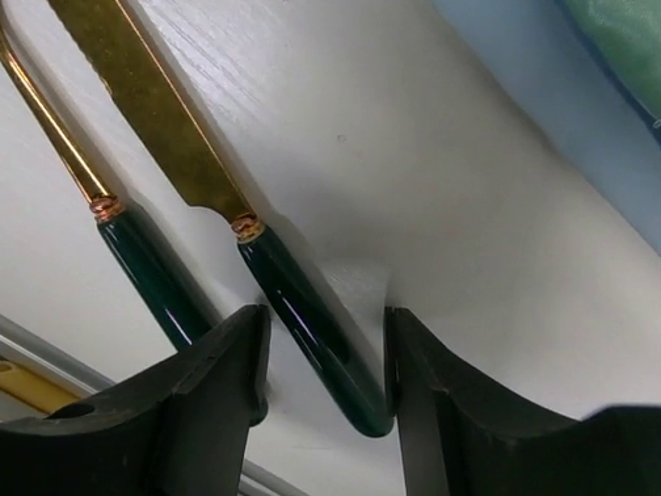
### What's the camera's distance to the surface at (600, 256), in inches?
5.1 inches

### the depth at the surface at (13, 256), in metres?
0.151 metres

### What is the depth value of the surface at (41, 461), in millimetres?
45 millimetres

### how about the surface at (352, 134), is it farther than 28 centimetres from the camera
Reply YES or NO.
NO

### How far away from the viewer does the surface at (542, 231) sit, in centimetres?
12.6 centimetres

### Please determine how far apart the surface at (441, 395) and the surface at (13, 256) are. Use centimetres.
13.2 centimetres

